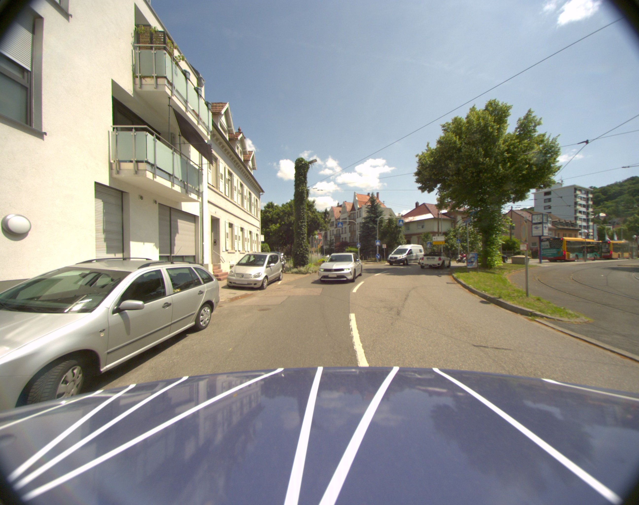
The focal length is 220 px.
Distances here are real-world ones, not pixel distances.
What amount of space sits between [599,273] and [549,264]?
8905 millimetres

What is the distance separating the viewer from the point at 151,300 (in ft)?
12.2

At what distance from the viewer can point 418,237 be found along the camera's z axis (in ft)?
136

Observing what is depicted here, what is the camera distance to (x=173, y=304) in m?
3.76

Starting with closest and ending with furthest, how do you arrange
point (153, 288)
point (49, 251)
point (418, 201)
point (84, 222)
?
point (153, 288) → point (49, 251) → point (84, 222) → point (418, 201)

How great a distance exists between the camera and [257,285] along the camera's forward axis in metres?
9.56

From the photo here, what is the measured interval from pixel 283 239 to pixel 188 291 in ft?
134

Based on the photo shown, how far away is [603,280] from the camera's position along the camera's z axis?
38.4 feet

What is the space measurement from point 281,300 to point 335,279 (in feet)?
14.4

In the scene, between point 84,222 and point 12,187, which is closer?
point 12,187

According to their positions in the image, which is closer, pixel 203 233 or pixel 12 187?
pixel 12 187

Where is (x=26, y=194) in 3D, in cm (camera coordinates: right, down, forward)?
(-580, -118, 443)

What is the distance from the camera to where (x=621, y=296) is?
25.8 feet

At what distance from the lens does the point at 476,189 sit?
15119 mm

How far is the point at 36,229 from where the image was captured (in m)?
4.60

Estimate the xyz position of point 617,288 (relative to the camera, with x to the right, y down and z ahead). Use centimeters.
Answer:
(1230, 138, 929)

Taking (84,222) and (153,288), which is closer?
(153,288)

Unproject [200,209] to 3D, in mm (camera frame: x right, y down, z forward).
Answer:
(-5964, -2233, 11075)

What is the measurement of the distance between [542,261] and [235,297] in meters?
35.5

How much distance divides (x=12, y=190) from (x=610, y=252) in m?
58.5

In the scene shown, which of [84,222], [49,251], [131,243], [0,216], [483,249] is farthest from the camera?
[483,249]

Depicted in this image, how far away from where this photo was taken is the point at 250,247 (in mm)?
20246

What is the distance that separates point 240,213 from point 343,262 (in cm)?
1019
